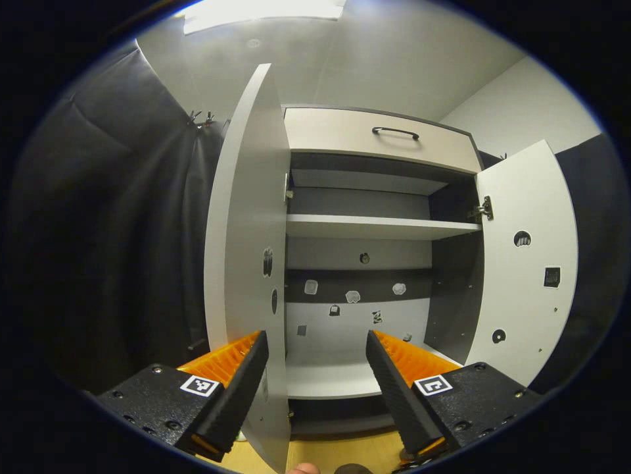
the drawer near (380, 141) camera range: 40.2 centimetres
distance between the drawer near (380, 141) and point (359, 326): 58.9 centimetres
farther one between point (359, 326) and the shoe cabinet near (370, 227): Point (359, 326)
